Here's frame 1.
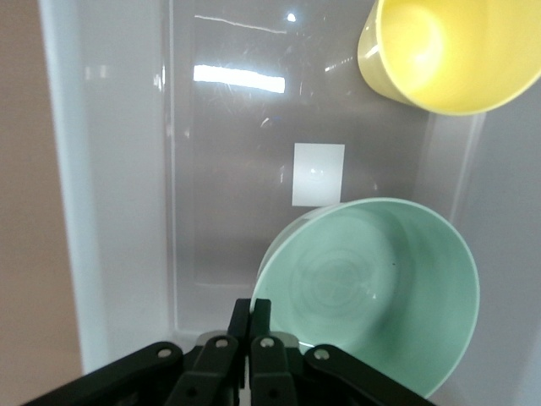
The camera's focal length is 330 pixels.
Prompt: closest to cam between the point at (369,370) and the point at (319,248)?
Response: The point at (369,370).

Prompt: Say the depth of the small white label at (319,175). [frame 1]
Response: Approximately 236 mm.

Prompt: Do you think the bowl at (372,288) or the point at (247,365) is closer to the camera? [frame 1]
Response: The point at (247,365).

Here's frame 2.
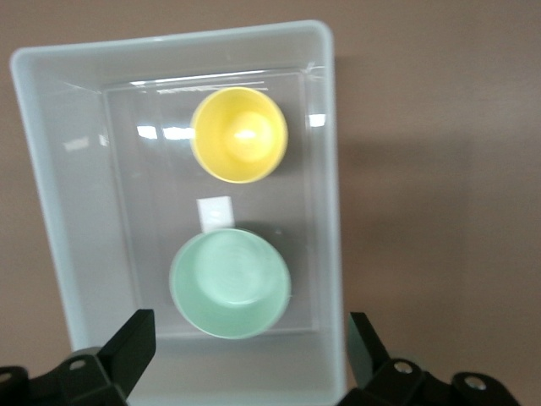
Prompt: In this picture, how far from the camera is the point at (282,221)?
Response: Approximately 367 mm.

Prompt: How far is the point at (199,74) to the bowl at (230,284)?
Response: Approximately 233 mm.

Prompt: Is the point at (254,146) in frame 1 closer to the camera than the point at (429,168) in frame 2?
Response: Yes.

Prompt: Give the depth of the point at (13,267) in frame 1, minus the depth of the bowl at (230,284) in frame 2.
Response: -122 mm.

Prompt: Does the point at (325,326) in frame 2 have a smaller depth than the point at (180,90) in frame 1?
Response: No.

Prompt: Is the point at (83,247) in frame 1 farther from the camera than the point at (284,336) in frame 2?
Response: No.

